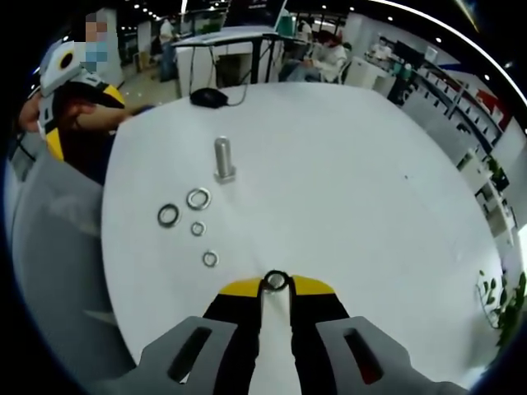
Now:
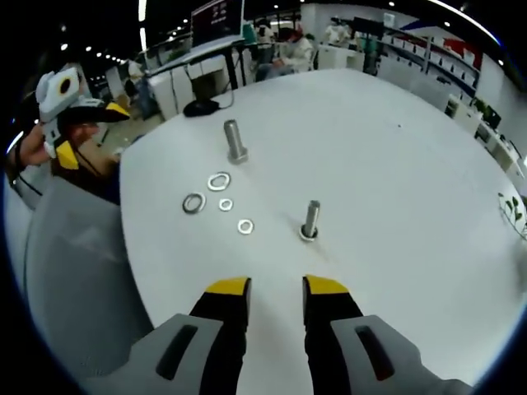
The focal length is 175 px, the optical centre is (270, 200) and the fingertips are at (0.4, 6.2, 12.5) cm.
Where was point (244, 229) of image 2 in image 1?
[209, 261]
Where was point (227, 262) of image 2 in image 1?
[188, 293]
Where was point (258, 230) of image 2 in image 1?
[221, 265]
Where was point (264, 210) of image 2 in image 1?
[235, 246]
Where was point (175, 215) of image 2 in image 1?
[150, 223]
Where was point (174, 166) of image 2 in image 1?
[161, 164]
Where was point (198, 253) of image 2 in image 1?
[164, 272]
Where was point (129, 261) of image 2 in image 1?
[103, 262]
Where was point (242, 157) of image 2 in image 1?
[228, 178]
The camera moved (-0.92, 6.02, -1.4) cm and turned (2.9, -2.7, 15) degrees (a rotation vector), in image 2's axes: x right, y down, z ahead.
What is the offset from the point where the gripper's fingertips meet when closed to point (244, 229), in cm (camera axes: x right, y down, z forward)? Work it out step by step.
Match in image 1: (209, 261)
Lens distortion: too large to triangulate
Estimated depth ≈ 19.5 cm
Right of the camera = (x − centre x) × depth / focal length = (244 − 270) × 19.5 / 175 = -2.9 cm
Down from the camera = (y − centre y) × depth / focal length = (229 − 200) × 19.5 / 175 = 3.2 cm
Offset = (right, down, depth) − fingertips = (-2.9, 3.2, 19.5) − (0.4, 6.2, 12.5) = (-3.3, -3.0, 7.0) cm
Between the fingers? no
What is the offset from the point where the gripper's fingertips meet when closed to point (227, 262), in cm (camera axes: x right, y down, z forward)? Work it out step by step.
Match in image 1: (188, 293)
Lens distortion: too large to triangulate
Estimated depth ≈ 17.3 cm
Right of the camera ≈ -4.5 cm
Down from the camera ≈ 6.5 cm
Offset = (right, down, depth) − fingertips = (-4.5, 6.5, 17.3) − (0.4, 6.2, 12.5) = (-4.9, 0.3, 4.8) cm
Between the fingers? no
